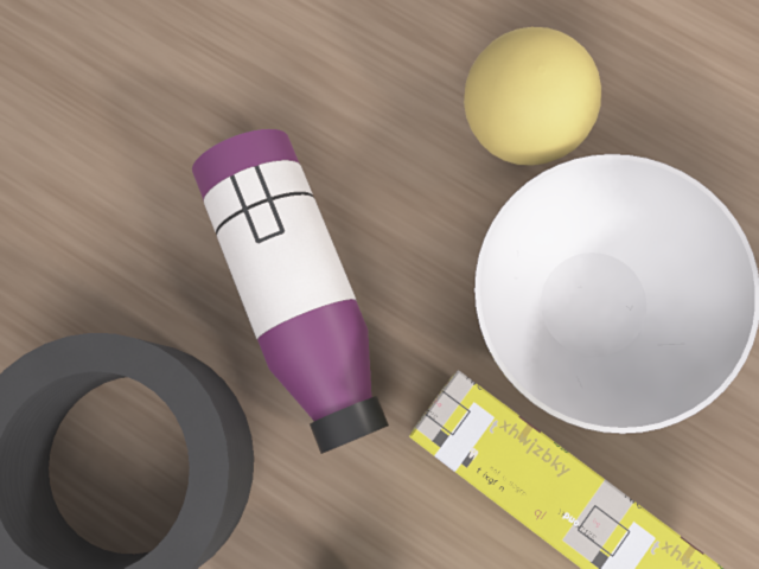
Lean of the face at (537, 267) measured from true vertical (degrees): 52
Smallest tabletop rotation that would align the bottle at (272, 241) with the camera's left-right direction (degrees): 68
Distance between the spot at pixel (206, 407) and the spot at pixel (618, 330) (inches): 7.0
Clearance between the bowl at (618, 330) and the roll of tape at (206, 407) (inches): 4.1
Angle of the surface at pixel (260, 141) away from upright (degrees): 60
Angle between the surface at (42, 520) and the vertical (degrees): 0
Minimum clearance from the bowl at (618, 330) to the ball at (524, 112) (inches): 0.3
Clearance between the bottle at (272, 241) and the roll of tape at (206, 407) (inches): 0.8
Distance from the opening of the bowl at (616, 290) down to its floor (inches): 1.6
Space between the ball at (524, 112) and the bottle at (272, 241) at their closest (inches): 2.9
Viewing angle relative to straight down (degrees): 9
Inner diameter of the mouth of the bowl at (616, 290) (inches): 4.1
